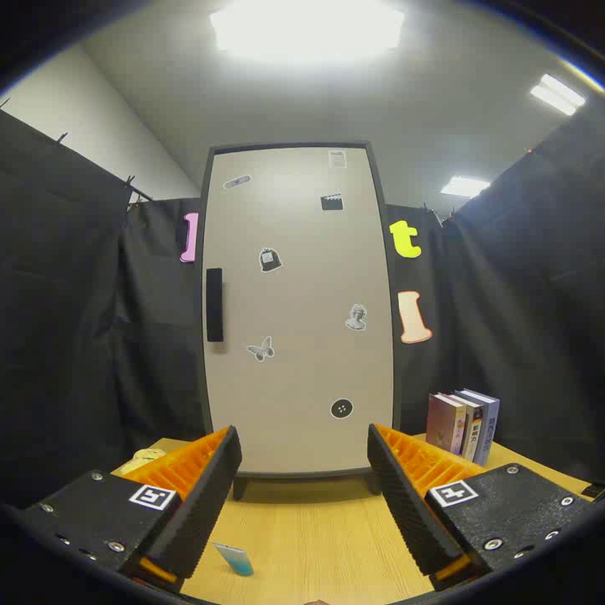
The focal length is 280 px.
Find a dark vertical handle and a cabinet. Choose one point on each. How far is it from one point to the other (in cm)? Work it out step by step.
Dark vertical handle: at (214, 304), depth ≈ 45.8 cm
Cabinet: at (301, 302), depth ≈ 47.5 cm
Offset across the image ≈ 15.0 cm
Depth offset = 47.5 - 45.8 = 1.7 cm
Distance = sqrt(offset across the image^2 + depth offset^2) = sqrt(15.0^2 + 1.7^2) = 15.1 cm
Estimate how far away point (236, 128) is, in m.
2.019
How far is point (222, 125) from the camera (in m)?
1.950
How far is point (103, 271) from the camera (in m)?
1.075
